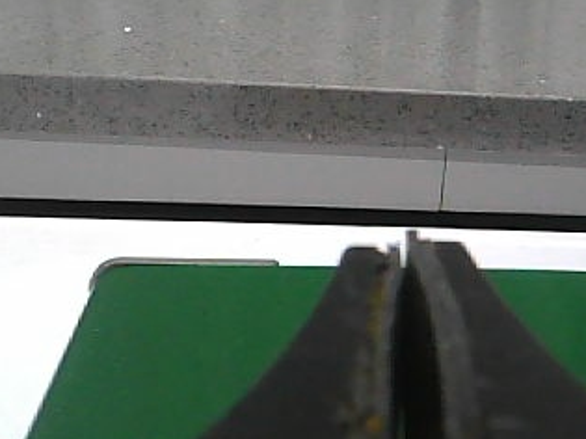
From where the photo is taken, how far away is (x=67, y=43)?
2.096 ft

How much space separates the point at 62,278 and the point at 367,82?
0.21 m

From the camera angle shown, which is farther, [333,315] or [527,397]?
[333,315]

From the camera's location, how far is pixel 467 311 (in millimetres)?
101

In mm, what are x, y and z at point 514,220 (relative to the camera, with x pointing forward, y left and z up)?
(616, -150, -2)

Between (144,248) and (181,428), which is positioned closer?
(181,428)

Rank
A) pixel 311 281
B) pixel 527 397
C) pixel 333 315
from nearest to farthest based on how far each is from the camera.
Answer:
pixel 527 397
pixel 333 315
pixel 311 281

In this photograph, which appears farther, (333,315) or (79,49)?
(79,49)

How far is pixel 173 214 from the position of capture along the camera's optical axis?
2.050ft

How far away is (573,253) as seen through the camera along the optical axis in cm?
58.1

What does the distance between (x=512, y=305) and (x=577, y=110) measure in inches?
8.79

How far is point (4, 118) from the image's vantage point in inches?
23.28

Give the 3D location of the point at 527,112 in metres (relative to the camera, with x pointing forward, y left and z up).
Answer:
(0.569, -0.149, 0.067)

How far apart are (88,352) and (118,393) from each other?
0.03m

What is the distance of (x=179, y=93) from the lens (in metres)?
0.58

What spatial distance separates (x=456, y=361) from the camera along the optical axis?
0.09m

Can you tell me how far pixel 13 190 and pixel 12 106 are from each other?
0.06 metres

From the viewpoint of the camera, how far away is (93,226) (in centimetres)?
60.7

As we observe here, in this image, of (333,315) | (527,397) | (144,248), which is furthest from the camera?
(144,248)

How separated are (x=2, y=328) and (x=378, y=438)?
0.45 meters

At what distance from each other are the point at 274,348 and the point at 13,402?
149mm

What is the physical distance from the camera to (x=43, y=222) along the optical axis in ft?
2.00

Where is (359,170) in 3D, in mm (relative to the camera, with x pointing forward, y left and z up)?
(602, -44, 32)
